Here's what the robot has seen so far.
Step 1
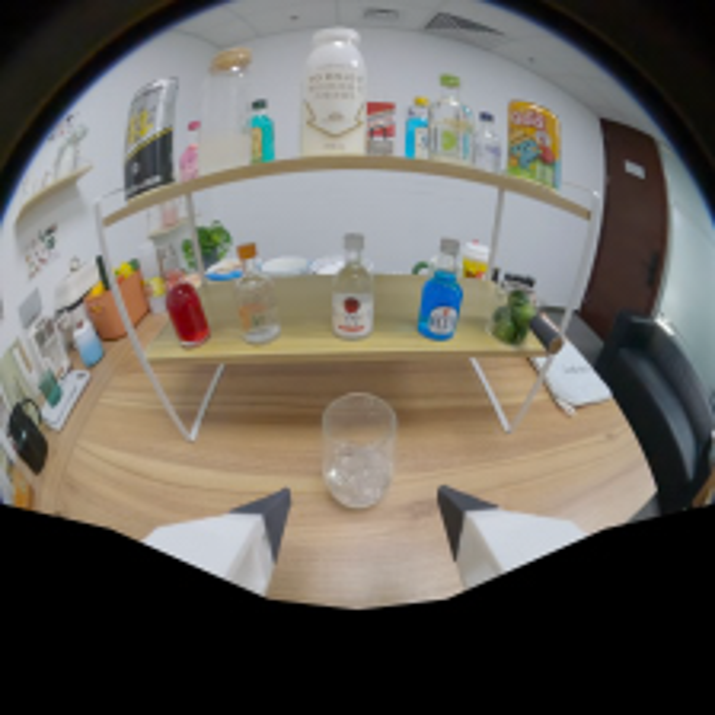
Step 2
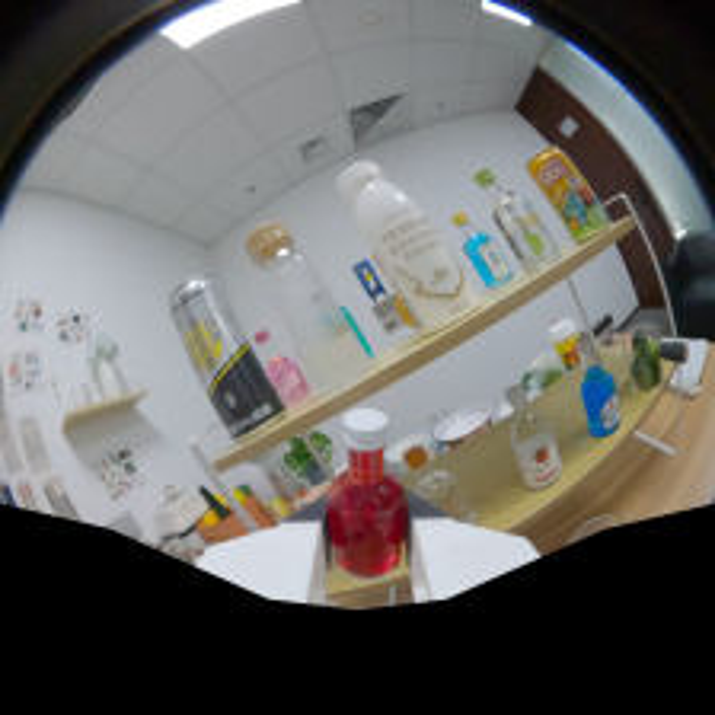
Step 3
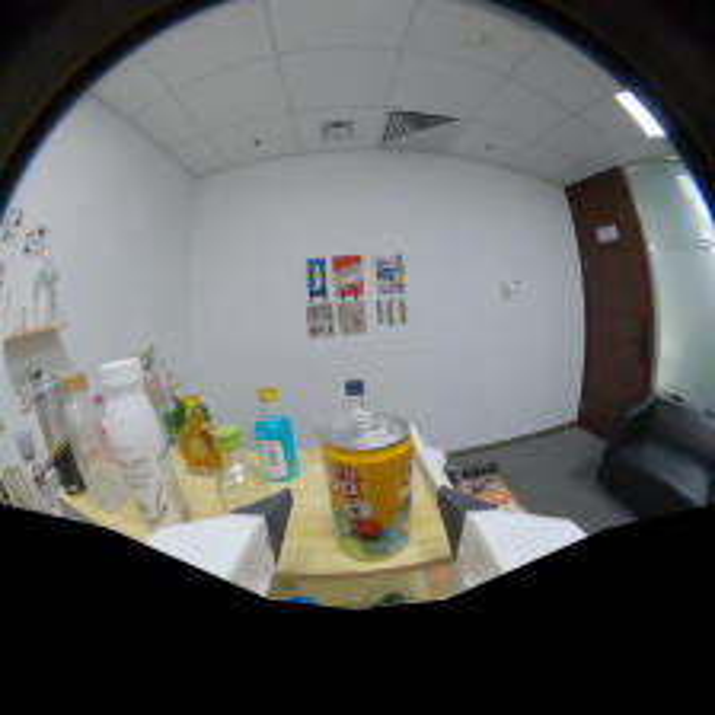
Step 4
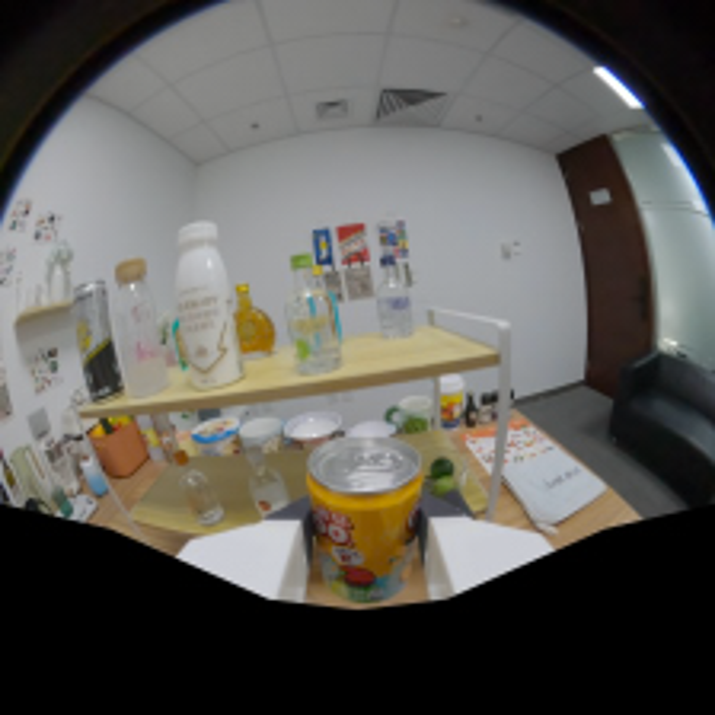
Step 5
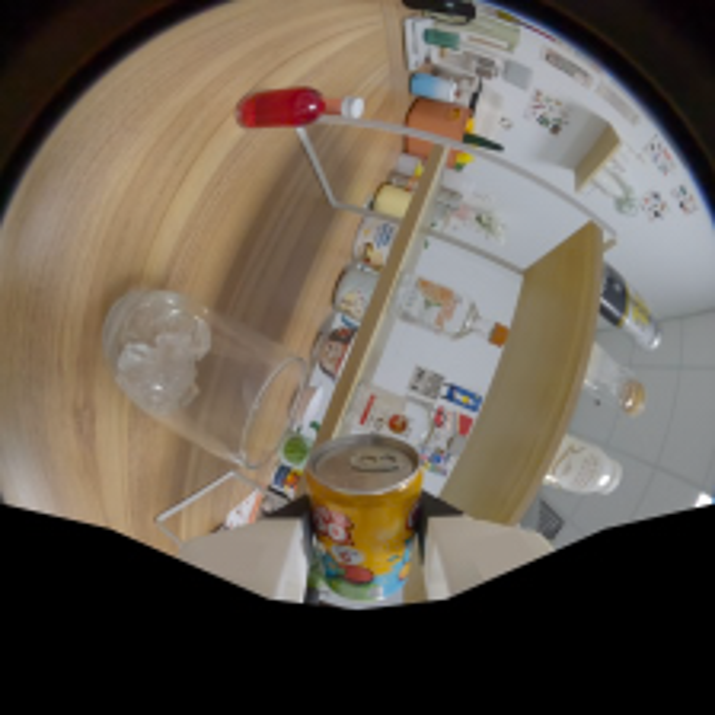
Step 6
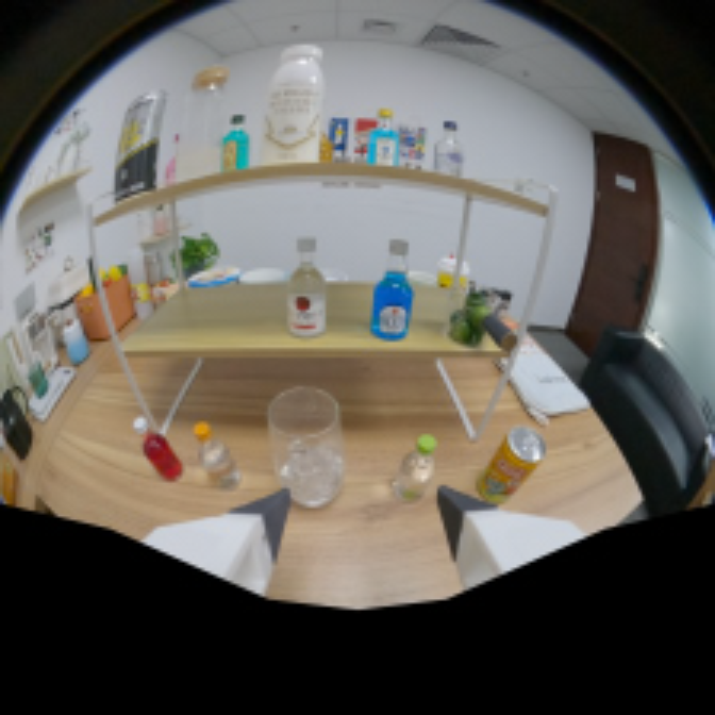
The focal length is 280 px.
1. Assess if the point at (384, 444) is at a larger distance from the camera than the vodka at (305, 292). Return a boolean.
True
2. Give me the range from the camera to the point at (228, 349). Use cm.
26
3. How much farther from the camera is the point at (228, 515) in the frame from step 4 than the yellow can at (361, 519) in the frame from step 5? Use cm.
19
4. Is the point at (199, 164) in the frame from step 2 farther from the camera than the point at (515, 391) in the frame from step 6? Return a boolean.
True
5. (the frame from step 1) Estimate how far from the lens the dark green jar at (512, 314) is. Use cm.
25
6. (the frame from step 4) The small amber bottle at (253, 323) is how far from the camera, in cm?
32
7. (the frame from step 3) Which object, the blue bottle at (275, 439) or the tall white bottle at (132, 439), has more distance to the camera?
blue bottle
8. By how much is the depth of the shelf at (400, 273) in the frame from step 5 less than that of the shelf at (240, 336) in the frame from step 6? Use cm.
8
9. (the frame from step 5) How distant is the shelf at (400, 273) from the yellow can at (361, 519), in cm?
16
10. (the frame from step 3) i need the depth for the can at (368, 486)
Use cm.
14
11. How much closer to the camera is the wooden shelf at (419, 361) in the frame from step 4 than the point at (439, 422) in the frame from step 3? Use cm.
190
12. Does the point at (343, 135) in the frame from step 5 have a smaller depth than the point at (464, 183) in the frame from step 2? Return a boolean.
True
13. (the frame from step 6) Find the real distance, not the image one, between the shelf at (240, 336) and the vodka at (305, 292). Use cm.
9
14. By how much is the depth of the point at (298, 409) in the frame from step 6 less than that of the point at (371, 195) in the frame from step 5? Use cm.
30
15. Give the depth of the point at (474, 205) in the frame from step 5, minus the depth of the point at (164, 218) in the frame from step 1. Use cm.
20
